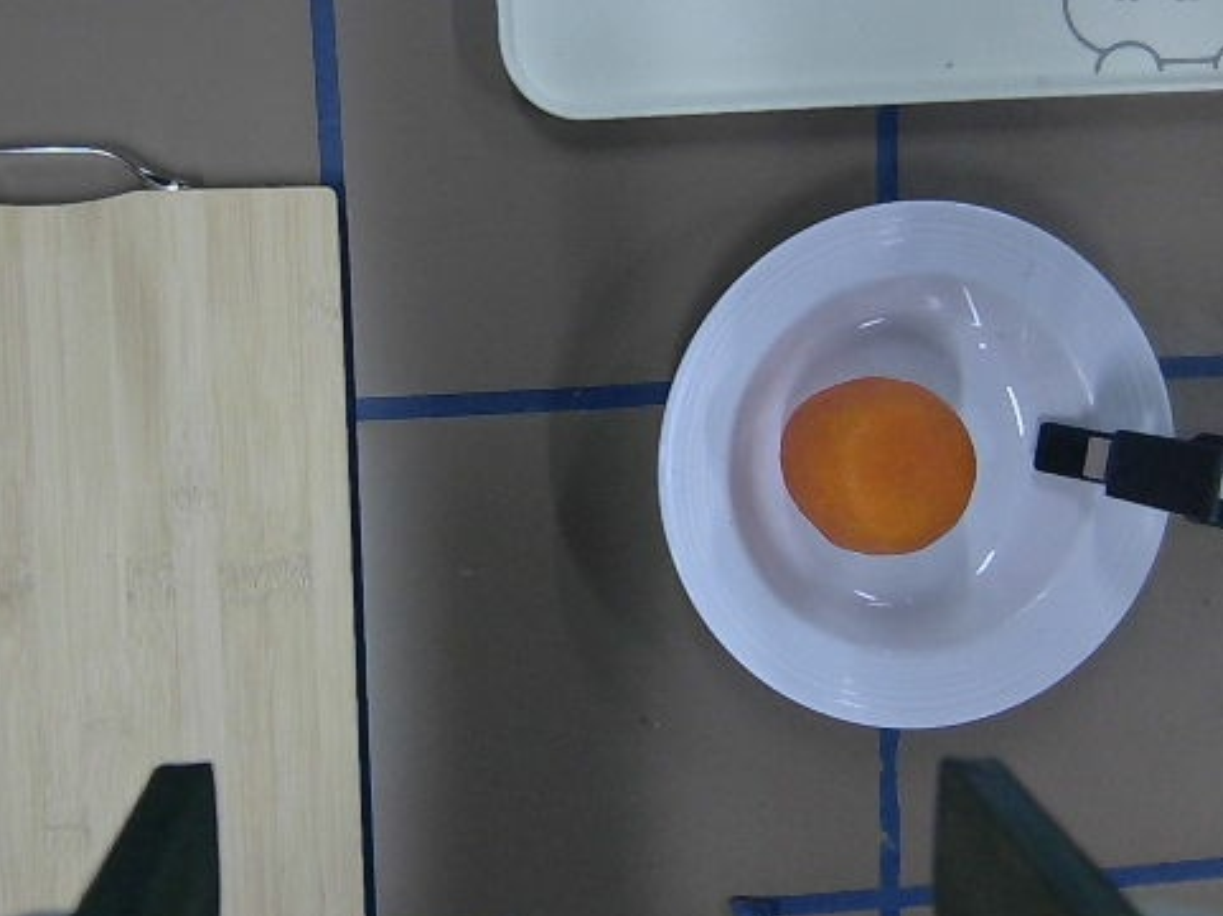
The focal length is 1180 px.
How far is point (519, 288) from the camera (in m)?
0.51
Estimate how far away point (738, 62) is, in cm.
50.6
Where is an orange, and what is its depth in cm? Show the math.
Location: (878, 454)
Opposite edges: (781, 465), (975, 465)
Size in the image = 975 - 781 = 194 px
Physical size ≈ 7.6 cm
Distance from the camera = focal length · physical size / size in the image = 1180 · 7.6 / 194 = 46.2 cm
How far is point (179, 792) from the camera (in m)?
0.14
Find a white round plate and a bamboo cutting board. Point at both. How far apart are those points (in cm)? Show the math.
White round plate: at (957, 298), depth ≈ 50.5 cm
Bamboo cutting board: at (47, 433), depth ≈ 48.9 cm
Difference across the image ≈ 38.8 cm
Depth difference = 50.5 - 48.9 = 1.6 cm
Straight-line distance = √(difference across the image² + depth difference²) = √(38.8² + 1.6²) = 38.8 cm
